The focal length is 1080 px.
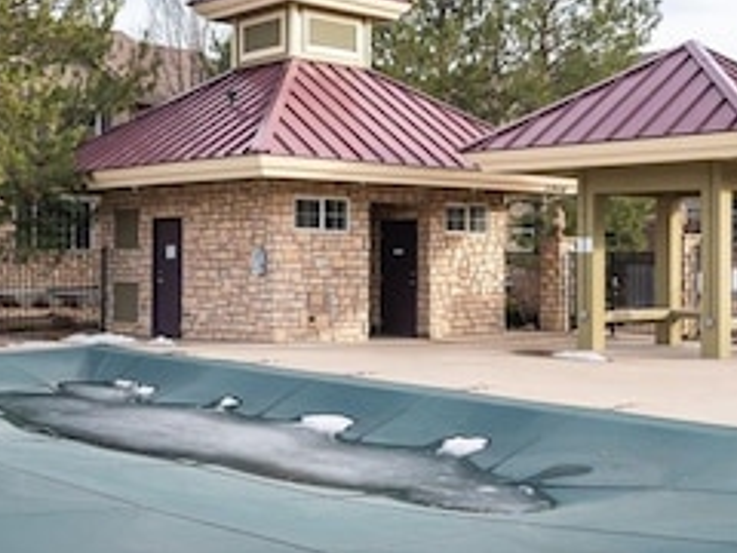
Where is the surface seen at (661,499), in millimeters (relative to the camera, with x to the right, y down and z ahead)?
(2002, 1516, 7492)

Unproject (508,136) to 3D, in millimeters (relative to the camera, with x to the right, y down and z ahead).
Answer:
(2115, -2140, 16393)

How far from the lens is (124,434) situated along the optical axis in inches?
432

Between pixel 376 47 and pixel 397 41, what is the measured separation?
2.07 feet

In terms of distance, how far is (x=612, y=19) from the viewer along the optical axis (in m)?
21.5

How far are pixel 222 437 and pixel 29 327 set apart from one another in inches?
430

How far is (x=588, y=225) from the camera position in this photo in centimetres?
1598

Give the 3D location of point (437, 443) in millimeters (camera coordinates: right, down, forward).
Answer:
(646, 1573, 10285)

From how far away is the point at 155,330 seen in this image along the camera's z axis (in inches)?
745

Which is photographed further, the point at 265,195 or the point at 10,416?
the point at 265,195

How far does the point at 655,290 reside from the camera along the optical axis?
20.1 m

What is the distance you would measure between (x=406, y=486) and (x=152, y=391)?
251 inches

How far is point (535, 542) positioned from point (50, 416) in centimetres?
751

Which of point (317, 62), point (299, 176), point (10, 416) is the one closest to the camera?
point (10, 416)

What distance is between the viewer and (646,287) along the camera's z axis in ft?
71.1

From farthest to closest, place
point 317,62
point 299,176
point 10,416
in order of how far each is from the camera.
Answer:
point 317,62 → point 299,176 → point 10,416

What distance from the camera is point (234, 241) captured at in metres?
17.7

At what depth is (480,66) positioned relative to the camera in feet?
72.9

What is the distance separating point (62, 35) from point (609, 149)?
982cm

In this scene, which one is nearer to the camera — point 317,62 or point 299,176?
point 299,176

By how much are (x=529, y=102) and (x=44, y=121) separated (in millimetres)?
9488

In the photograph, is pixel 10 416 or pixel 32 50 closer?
pixel 10 416

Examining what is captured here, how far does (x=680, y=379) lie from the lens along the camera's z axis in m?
12.7
